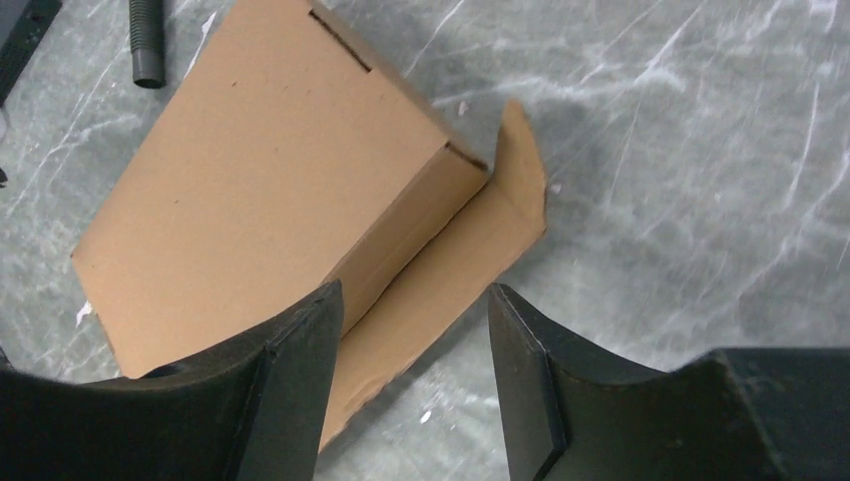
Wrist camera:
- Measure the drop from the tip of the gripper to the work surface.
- The drop is 10.8 centimetres.
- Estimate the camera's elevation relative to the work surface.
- It's 24.2 centimetres up.
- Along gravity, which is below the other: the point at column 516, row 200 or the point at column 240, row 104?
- The point at column 516, row 200 is lower.
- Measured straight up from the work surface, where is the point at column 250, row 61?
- Its height is 6.3 centimetres.
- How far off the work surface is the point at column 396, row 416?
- It's 0.0 centimetres up.
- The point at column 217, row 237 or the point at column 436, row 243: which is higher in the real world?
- The point at column 217, row 237 is higher.
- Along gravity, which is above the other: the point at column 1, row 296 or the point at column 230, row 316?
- It's the point at column 230, row 316.
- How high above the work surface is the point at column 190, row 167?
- It's 6.3 centimetres up.
